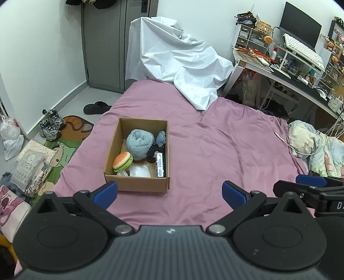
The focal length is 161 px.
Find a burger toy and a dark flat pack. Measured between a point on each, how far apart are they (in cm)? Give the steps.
Burger toy: at (122, 160), depth ~ 39.3 cm
Dark flat pack: at (160, 164), depth ~ 42.1 cm
Offset in the image plane ~ 9.7 cm
Depth offset = 42.1 - 39.3 = 2.8 cm
Total distance = sqrt(offset in the image plane**2 + depth offset**2) = sqrt(9.7**2 + 2.8**2) = 10.1 cm
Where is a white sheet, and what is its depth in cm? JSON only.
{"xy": [182, 62], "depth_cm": 86.8}
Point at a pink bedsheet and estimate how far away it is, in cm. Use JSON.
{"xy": [214, 150], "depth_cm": 53.6}
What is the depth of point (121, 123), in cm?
48.1
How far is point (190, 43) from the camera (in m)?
0.890
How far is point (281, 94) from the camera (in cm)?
90.5
